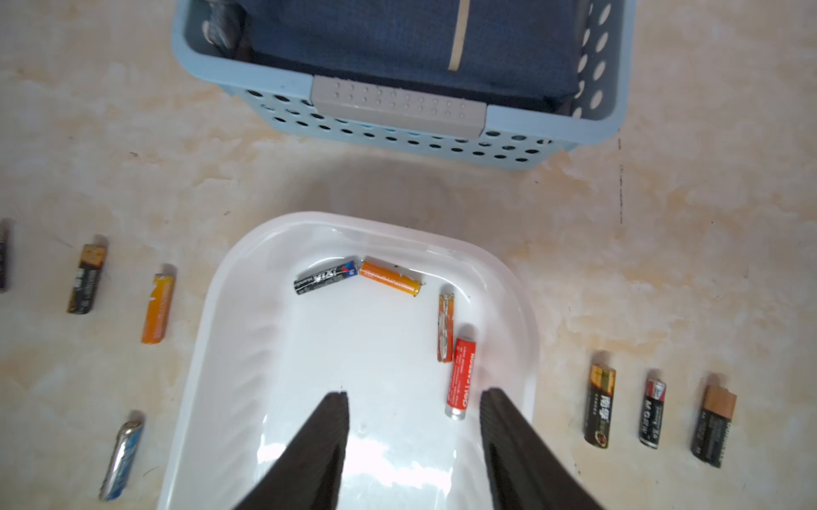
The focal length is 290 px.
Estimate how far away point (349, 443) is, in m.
0.196
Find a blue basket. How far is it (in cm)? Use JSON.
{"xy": [398, 105], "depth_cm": 13.3}
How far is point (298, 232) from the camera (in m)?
0.152
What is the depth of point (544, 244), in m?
0.215
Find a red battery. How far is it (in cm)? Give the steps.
Position in the image: (461, 377)
Opposite edges: (454, 419), (467, 340)
Span in the image = sqrt((467 - 454)^2 + (419 - 340)^2) = 80 px
Physical span ≈ 5.1 cm
Depth = focal length * physical span / span in the image = 290 * 5.1 / 80 = 18.5 cm
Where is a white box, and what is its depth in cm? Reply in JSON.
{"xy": [273, 353], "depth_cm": 19.4}
